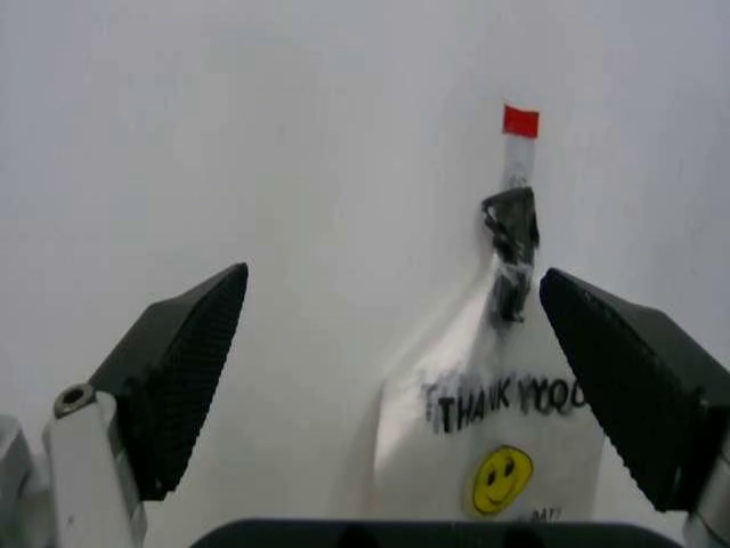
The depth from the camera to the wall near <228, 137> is fourteen inches.
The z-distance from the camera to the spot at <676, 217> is twenty-one inches.
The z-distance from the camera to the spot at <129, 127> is fourteen inches.
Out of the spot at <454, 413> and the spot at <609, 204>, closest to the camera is the spot at <454, 413>.
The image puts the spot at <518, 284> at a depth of seventeen inches.
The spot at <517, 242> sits seventeen inches from the camera.
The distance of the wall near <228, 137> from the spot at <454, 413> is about thirteen inches.
